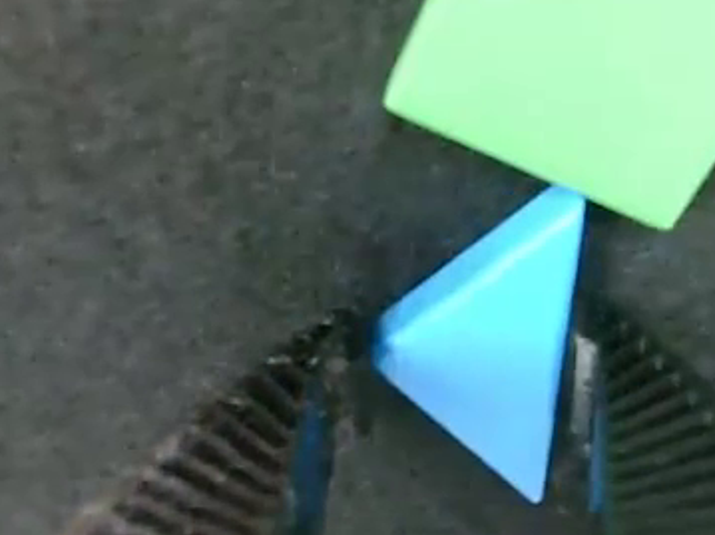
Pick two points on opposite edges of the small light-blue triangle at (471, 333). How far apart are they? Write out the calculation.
Real span ~ 2.5 cm
Endpoints: (382, 320), (565, 347)
Span in pixels = sqrt((565 - 382)**2 + (347 - 320)**2) = 185 px
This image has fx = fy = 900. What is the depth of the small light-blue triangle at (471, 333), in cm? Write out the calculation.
Distance from the camera = focal length * real span / span in pixels = 900 * 2.5 / 185 = 12.2 cm
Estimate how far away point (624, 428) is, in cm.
10.2
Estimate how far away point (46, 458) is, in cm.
13.8
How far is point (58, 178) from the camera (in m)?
0.115
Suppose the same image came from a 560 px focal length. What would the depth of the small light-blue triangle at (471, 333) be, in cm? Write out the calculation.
Distance from the camera = focal length * real span / span in pixels = 560 * 2.5 / 185 = 7.6 cm
